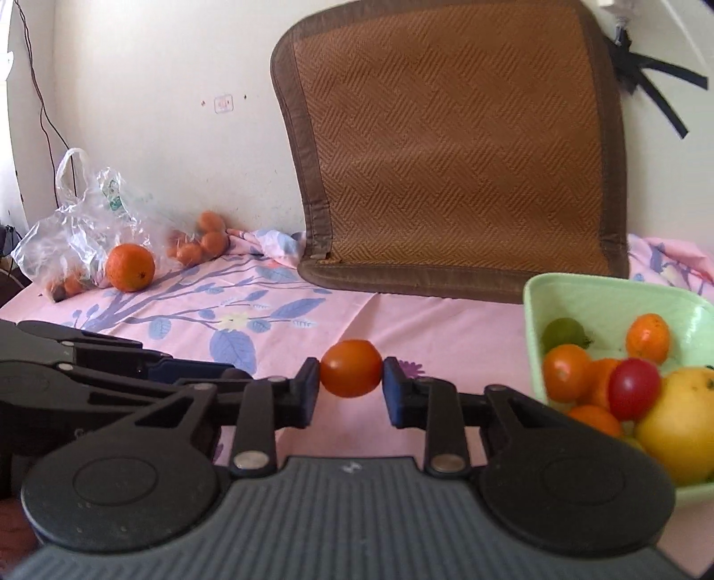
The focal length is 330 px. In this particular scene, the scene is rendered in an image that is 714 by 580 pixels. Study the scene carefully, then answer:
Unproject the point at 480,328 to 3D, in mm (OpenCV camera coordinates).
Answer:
(103, 33, 244)

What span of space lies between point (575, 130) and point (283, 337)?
339 mm

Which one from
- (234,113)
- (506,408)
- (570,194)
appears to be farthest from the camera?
(234,113)

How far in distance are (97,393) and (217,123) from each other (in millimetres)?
422

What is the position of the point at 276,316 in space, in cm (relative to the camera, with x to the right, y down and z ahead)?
(-6.3, 2.7, 28.8)

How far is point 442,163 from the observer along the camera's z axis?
319 millimetres

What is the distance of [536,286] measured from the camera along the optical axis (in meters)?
0.192

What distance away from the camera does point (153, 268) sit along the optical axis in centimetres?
37.5

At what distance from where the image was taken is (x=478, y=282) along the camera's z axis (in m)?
0.296

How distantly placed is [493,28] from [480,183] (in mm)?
170

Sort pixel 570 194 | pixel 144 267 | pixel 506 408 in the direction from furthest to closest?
pixel 144 267, pixel 570 194, pixel 506 408

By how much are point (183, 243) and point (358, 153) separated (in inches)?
10.76

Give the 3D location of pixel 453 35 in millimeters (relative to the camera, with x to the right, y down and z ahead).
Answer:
(105, -250, 250)

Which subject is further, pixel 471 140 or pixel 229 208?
pixel 229 208

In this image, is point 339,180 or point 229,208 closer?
point 339,180

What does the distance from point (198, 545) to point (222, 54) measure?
49.6 centimetres

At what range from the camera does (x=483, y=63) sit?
25.6 centimetres

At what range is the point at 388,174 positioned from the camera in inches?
13.74

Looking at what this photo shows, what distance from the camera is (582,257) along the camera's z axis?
287mm

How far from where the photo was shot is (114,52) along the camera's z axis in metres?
0.382

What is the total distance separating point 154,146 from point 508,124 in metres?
0.522

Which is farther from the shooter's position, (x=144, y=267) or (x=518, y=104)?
(x=144, y=267)

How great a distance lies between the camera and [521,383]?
184 millimetres
